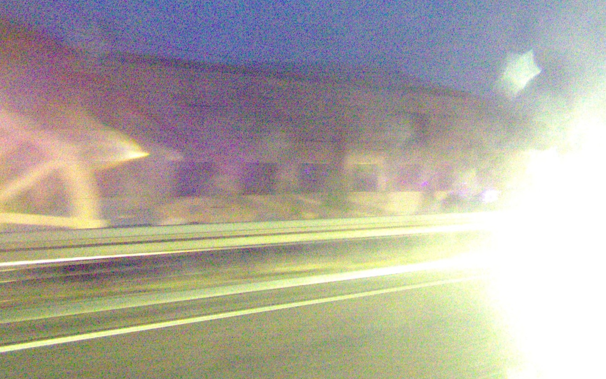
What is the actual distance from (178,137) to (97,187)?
6.47m

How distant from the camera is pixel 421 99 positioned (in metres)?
41.9

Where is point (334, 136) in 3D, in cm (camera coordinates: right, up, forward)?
(283, 458, 3850)

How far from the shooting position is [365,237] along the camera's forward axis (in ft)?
22.4

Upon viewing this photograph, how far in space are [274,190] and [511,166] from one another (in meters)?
27.7

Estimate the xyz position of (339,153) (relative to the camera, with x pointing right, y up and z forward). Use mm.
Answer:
(3310, 3142, 38857)

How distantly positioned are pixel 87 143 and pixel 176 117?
19.9ft

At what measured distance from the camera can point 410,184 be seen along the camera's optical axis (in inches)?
1650

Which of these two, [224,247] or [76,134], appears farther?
[76,134]

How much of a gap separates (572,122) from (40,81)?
5721 centimetres

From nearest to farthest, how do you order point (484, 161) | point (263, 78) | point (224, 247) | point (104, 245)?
point (104, 245) < point (224, 247) < point (263, 78) < point (484, 161)

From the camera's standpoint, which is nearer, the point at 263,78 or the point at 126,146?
the point at 126,146

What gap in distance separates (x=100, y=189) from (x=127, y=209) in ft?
7.25

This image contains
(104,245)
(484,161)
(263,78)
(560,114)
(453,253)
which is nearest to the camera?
(104,245)

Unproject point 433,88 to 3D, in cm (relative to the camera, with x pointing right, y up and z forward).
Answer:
(1365, 1014, 4377)

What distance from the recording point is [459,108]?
43.8 metres

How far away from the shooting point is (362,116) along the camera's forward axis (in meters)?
39.5

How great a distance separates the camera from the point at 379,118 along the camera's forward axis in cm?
3994

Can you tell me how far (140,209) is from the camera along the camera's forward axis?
109 ft

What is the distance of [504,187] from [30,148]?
40353 mm

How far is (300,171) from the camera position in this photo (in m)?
37.8

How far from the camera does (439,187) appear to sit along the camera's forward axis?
143 ft
